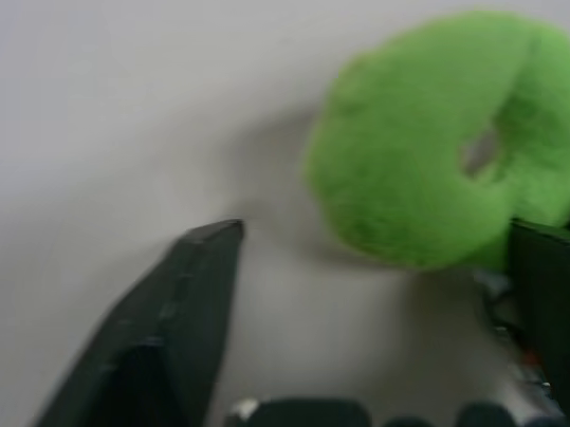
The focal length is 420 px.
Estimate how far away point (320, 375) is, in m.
0.096
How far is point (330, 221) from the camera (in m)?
0.088
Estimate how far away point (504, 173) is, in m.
0.097
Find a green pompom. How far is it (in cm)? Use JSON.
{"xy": [391, 185], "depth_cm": 8.1}
